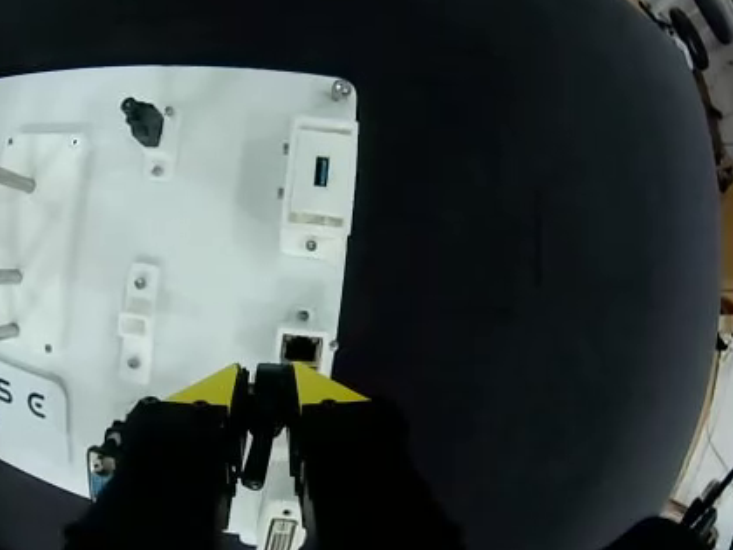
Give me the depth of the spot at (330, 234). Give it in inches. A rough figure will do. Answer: It's roughly 6 inches from the lens.
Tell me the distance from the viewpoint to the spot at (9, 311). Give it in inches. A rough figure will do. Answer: Somewhere near 5 inches.
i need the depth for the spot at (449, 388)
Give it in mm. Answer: 194 millimeters, roughly.
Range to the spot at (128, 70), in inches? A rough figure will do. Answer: Somewhere near 6 inches.
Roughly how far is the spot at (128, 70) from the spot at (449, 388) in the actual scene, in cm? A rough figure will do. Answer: approx 25 centimeters
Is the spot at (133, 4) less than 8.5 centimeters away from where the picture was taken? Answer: Nope.
